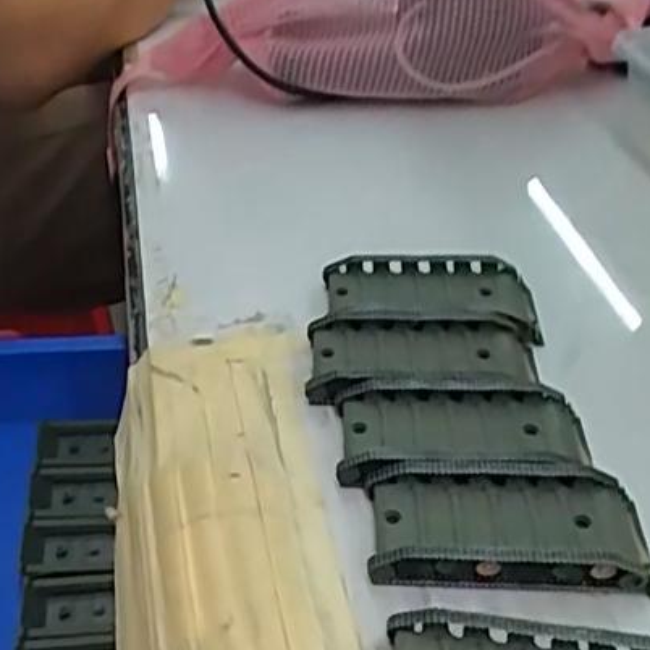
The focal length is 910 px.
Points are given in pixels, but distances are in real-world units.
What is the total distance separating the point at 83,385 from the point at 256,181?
0.695ft

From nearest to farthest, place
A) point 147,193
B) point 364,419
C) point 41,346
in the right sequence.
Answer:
point 364,419
point 147,193
point 41,346

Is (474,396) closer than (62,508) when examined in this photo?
Yes

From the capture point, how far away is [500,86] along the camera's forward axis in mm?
582

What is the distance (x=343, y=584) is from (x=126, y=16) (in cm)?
49.6

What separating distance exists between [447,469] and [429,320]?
86 millimetres

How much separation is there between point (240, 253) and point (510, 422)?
0.27 meters

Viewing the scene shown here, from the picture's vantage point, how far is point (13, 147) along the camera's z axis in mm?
784

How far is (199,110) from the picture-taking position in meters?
0.59

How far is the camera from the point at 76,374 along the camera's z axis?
0.66 metres

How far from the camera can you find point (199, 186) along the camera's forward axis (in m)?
0.56

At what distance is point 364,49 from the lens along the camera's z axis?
57.6 cm

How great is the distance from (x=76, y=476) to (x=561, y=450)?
396mm

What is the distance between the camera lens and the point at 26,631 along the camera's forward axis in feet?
1.73

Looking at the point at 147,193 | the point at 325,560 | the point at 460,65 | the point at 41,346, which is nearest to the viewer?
the point at 325,560

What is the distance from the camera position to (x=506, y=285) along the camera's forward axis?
1.406ft

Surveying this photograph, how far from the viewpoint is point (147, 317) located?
0.42 metres

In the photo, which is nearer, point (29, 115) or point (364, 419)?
point (364, 419)

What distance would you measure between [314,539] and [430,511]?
0.139 ft

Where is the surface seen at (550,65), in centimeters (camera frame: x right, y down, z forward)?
(14.2, -16.4, 59.2)

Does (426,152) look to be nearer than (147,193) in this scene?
No

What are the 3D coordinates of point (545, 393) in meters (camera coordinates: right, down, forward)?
(0.088, 0.028, 0.366)

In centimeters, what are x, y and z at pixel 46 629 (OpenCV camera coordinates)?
(-16.9, 18.5, 53.4)
